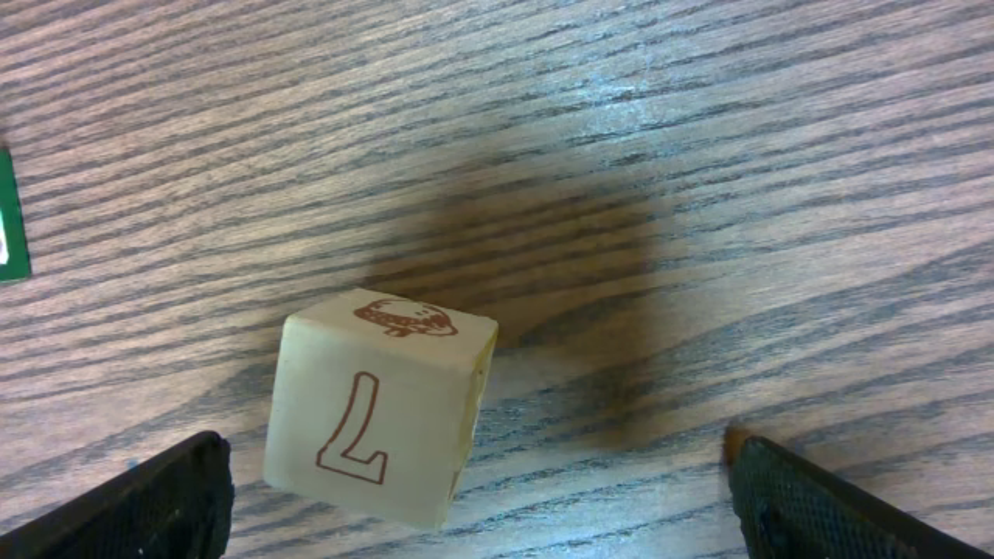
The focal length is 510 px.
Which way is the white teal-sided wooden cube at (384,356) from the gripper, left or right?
left

